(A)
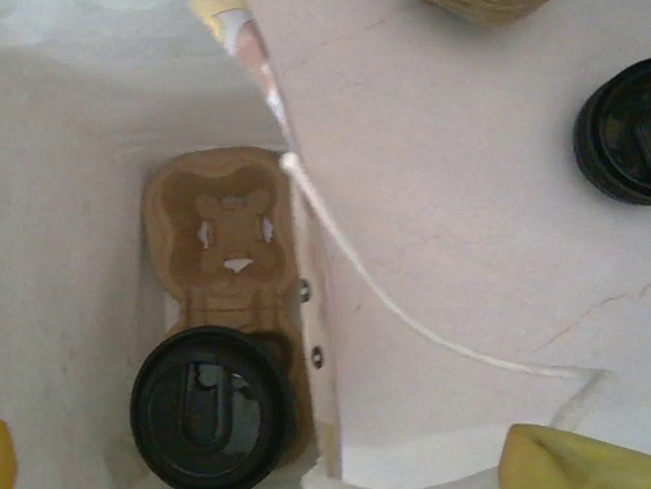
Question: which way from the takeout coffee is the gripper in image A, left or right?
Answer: right

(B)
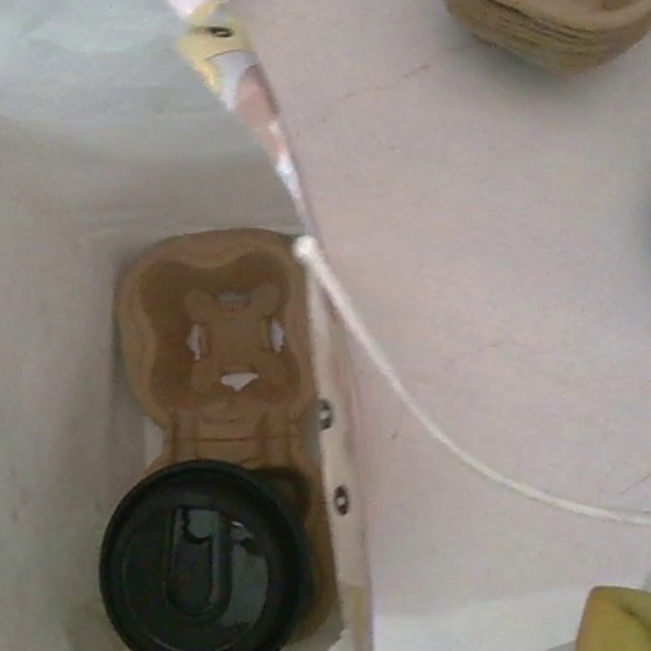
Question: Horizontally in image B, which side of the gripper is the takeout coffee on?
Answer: left

